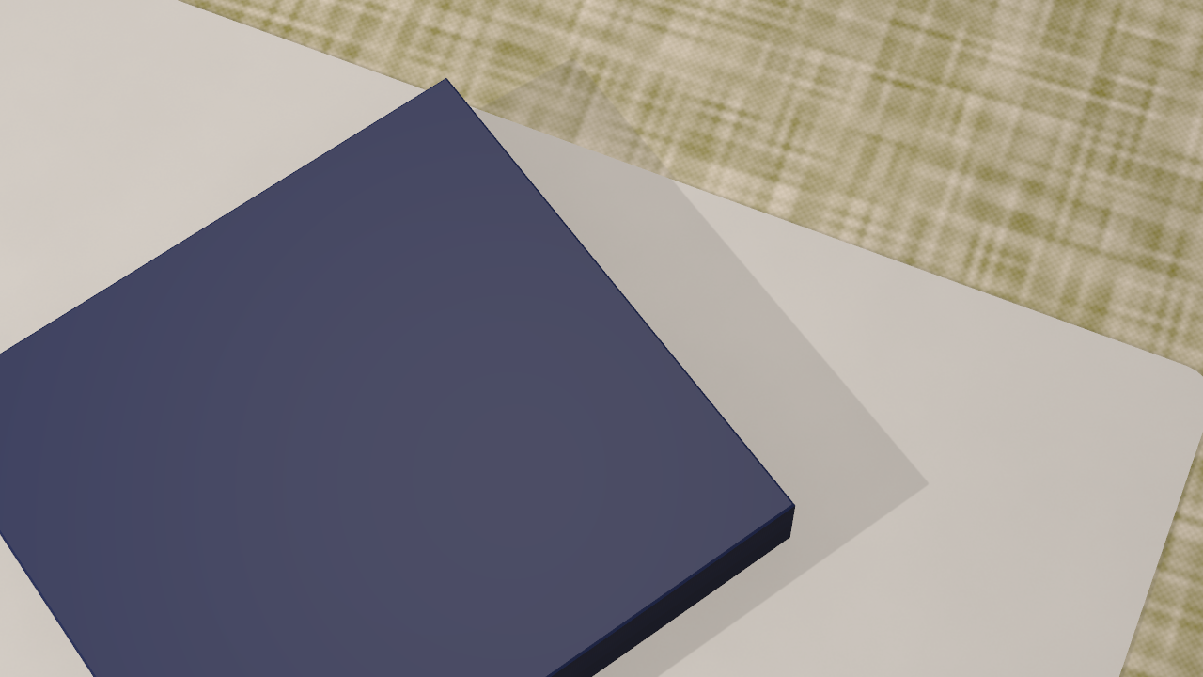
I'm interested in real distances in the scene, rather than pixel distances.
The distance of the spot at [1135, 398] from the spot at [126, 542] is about 346 mm.
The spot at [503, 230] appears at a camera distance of 811 mm.
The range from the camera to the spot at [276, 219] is 814 mm.
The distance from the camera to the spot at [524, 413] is 782 mm.
